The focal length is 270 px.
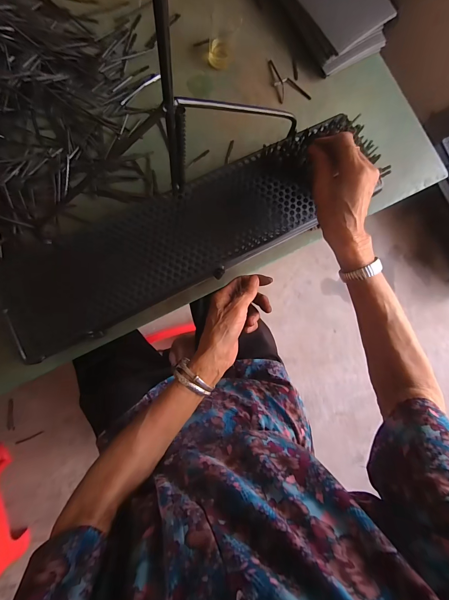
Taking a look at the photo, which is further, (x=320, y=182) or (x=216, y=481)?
(x=320, y=182)

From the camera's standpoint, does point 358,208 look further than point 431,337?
No

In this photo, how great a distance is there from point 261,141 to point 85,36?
0.382 meters

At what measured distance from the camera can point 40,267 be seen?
440 millimetres

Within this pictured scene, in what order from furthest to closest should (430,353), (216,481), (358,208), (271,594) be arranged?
(430,353), (358,208), (216,481), (271,594)

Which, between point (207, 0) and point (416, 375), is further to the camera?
point (207, 0)

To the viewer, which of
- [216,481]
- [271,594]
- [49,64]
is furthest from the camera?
[49,64]

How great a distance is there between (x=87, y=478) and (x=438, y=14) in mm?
1806

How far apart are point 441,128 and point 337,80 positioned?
946 millimetres

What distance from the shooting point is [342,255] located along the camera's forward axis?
0.353 m

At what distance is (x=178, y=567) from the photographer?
214 mm

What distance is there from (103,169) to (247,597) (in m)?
0.558

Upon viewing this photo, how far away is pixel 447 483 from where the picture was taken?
240 mm

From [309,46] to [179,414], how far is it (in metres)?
0.708

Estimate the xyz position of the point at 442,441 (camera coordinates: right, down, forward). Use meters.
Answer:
(0.207, 0.134, 0.280)

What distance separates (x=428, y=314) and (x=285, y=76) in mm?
1220

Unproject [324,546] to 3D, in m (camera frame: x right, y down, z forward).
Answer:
(0.074, 0.183, 0.221)

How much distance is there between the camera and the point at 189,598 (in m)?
0.192

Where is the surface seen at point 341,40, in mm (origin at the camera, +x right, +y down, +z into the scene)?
(221, -494, 501)

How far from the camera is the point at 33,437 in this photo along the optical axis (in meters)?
1.005

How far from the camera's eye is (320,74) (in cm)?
54.2

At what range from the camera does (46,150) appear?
0.457 metres

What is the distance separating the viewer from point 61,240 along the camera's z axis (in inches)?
18.06
